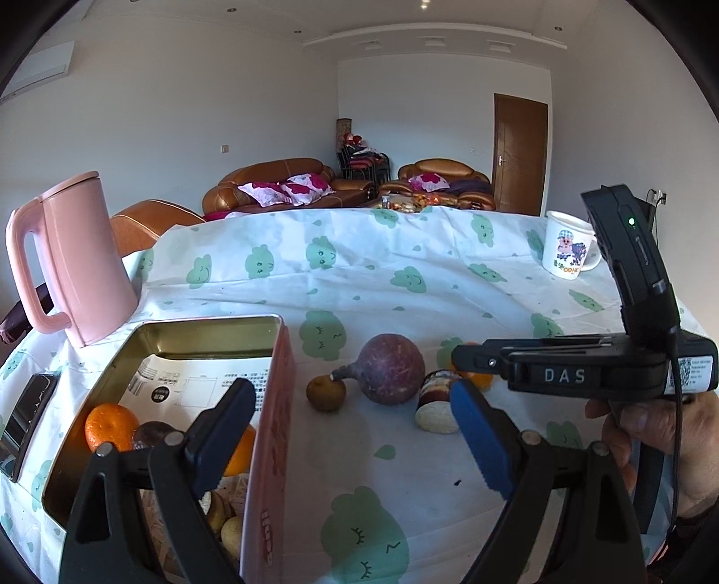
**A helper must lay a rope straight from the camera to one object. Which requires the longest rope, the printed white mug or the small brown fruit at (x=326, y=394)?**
the printed white mug

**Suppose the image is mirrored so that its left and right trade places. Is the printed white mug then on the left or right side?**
left

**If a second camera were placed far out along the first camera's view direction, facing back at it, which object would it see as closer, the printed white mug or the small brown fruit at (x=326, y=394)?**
the printed white mug

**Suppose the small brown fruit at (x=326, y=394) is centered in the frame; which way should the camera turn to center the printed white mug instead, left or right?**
right

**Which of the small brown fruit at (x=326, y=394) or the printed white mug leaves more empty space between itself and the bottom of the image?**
the printed white mug

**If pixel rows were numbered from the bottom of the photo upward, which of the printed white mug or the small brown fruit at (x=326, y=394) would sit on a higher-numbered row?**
the printed white mug

